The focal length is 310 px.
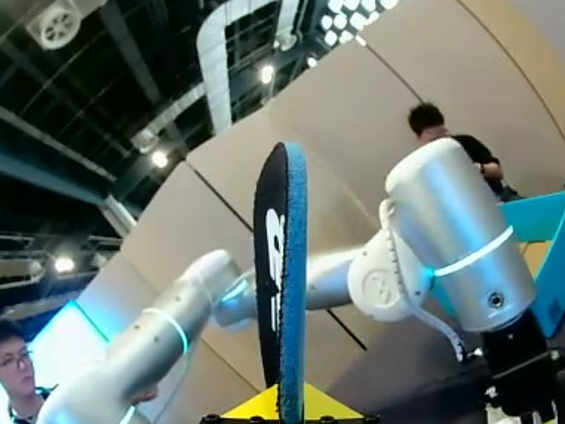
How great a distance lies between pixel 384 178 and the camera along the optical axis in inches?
76.44

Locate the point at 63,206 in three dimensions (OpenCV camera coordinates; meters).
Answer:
(-4.382, -0.324, 5.172)

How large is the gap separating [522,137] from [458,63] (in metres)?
0.69

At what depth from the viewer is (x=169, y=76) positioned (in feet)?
16.77

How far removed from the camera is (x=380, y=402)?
648 millimetres

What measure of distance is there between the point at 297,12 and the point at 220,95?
2246 millimetres

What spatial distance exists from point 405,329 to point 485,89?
6.010ft

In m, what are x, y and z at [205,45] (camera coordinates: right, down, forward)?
(-1.263, -2.819, 4.562)

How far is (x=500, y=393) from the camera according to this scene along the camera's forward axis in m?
0.22

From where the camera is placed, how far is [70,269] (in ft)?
18.21

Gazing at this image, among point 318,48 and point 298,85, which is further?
point 318,48

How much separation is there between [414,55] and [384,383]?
6.547 feet

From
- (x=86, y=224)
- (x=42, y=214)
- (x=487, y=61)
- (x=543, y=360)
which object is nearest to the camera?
(x=543, y=360)

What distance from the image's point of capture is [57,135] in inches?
157.53

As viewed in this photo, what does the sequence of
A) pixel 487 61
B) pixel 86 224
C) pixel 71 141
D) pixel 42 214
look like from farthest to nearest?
pixel 86 224 → pixel 42 214 → pixel 71 141 → pixel 487 61

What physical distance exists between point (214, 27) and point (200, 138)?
2.56 metres

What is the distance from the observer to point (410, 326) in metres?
0.84

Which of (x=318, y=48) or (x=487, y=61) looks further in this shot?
(x=318, y=48)

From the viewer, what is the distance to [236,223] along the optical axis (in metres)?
1.70

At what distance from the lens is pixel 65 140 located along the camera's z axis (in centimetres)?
429.2

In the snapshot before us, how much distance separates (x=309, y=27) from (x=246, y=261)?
18.280 ft

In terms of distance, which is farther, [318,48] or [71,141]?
[318,48]

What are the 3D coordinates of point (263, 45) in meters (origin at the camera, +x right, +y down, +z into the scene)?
(-0.410, -3.443, 5.743)
